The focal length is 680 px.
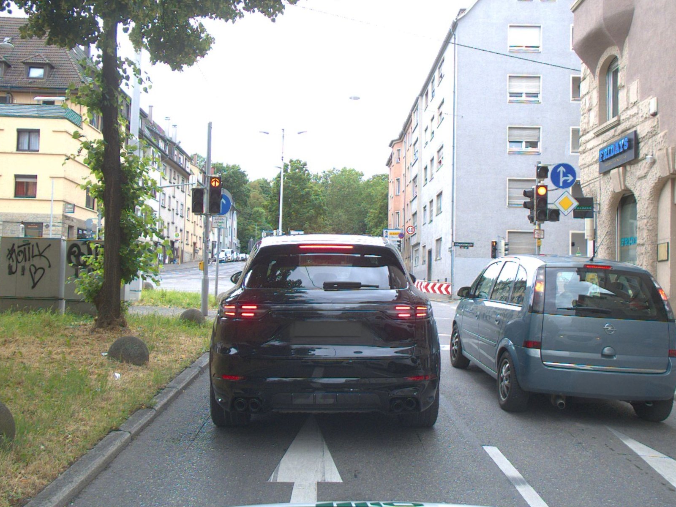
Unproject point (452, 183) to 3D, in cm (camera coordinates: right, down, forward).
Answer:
(619, -359, 3689)

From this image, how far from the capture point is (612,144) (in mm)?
16069

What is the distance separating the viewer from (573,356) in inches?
256

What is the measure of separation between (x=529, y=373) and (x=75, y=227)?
1870 inches

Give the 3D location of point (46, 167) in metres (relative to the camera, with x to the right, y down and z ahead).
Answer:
(-19.89, -5.59, 46.33)

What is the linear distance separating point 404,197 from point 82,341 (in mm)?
51600

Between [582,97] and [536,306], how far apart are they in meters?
13.4

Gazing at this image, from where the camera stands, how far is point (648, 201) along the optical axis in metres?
14.7

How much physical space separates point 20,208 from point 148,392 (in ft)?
147

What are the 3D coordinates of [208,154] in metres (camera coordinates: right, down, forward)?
(-3.00, -2.19, 15.73)

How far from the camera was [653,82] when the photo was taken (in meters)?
14.6

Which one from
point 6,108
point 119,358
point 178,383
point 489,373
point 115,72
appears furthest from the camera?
point 6,108

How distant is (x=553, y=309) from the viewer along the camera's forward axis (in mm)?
6534

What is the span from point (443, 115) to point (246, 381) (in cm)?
3690

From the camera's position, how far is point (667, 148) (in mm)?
13684

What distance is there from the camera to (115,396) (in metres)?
6.08

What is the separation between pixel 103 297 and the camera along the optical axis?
33.1 feet

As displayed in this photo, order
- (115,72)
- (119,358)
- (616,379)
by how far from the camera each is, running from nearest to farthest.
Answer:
(616,379), (119,358), (115,72)

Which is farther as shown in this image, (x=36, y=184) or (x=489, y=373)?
(x=36, y=184)

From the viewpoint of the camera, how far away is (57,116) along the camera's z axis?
46.7m

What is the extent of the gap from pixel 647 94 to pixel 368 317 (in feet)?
40.3

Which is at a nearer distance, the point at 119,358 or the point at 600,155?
the point at 119,358

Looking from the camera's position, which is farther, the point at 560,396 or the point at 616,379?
the point at 560,396
